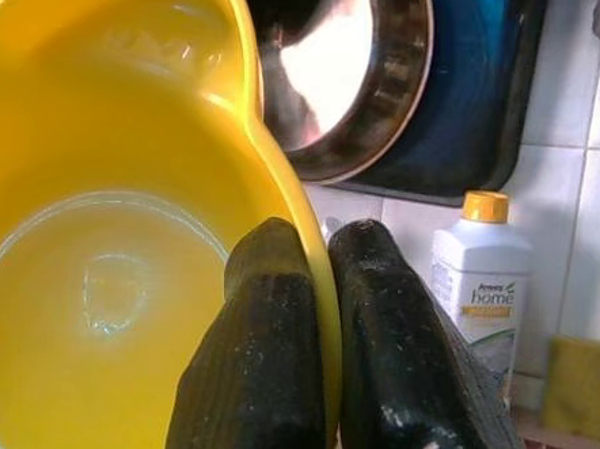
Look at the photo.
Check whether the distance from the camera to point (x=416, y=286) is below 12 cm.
yes
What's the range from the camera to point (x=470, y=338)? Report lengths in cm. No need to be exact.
51 cm
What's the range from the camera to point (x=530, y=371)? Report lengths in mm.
588 mm
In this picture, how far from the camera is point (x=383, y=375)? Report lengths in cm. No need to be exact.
6 cm
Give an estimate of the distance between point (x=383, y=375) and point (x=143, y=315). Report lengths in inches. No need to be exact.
4 in
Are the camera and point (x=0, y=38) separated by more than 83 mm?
yes
